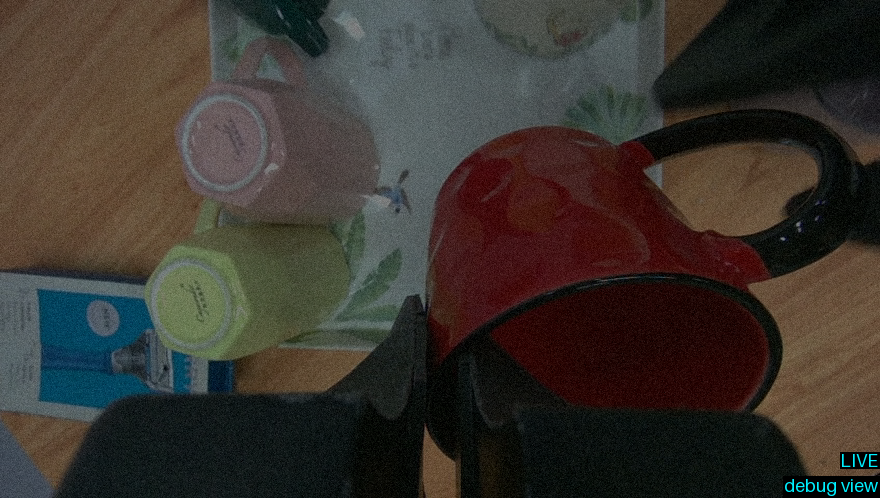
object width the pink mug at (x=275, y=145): 0.113 metres
